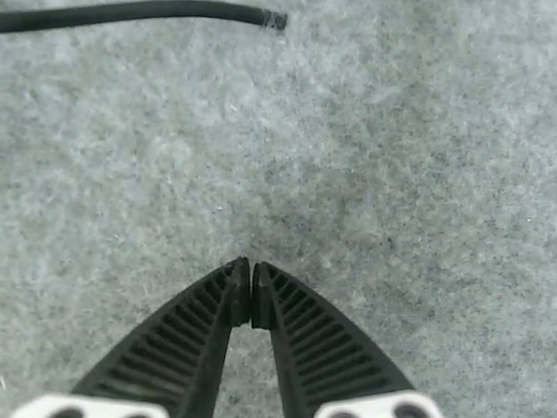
For this image, is the point at (100, 44) less than 8 cm away from the camera? Return JSON.
Answer: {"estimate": false}
Taking 6.5 cm as the threshold, is the point at (215, 168) beyond it from the camera? Return JSON.
Answer: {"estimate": true}
Which sits closer to the camera, the point at (515, 396) or the point at (320, 351), in this frame? Return JSON.
Answer: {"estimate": "point at (320, 351)"}
